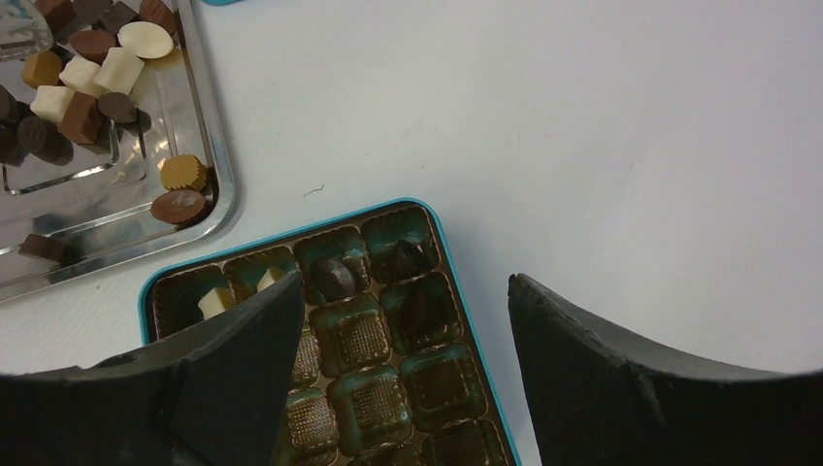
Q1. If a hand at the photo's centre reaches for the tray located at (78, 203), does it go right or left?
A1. left

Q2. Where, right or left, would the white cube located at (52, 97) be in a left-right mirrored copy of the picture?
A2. right

